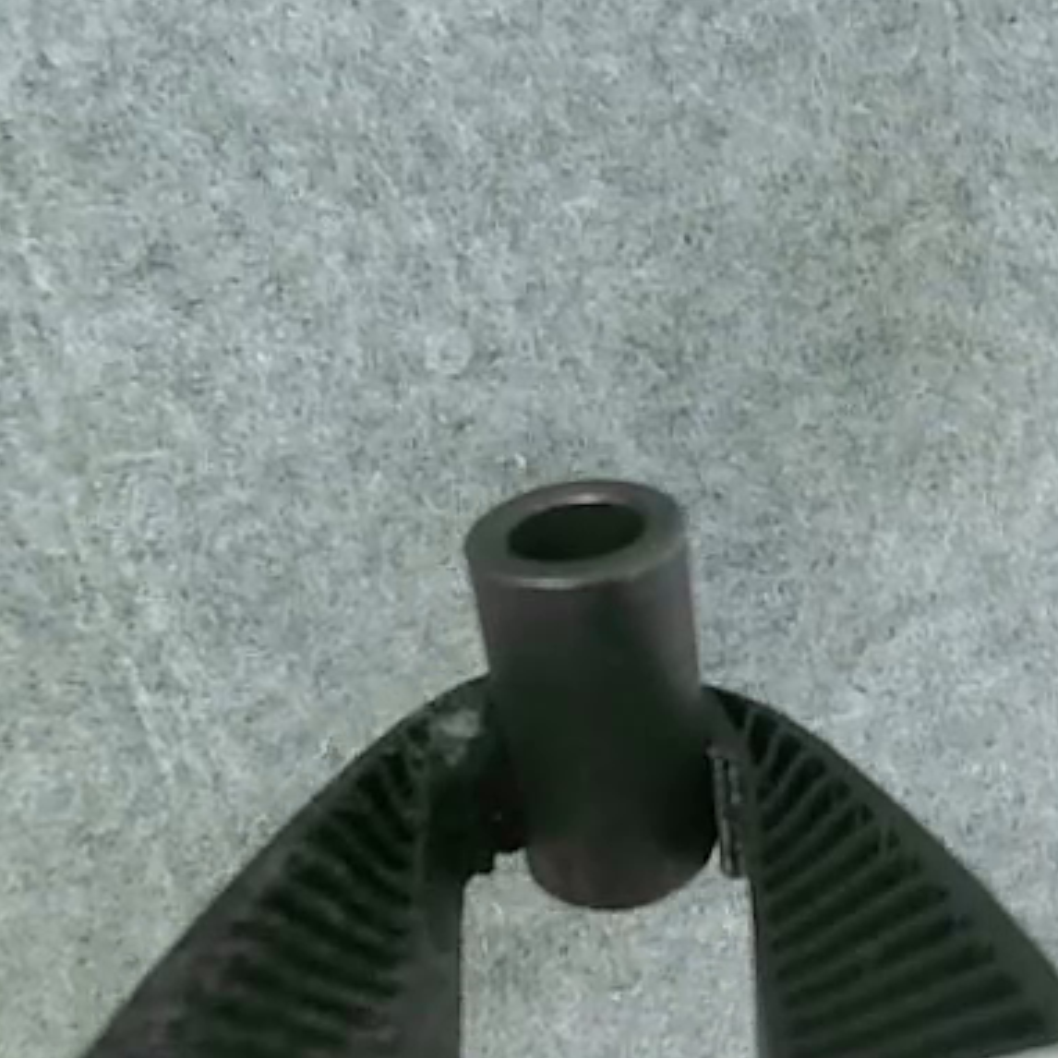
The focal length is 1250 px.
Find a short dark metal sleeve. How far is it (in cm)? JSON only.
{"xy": [594, 616], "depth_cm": 11.3}
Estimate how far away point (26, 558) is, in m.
0.234
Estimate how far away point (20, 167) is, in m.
0.235
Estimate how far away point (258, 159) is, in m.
0.249
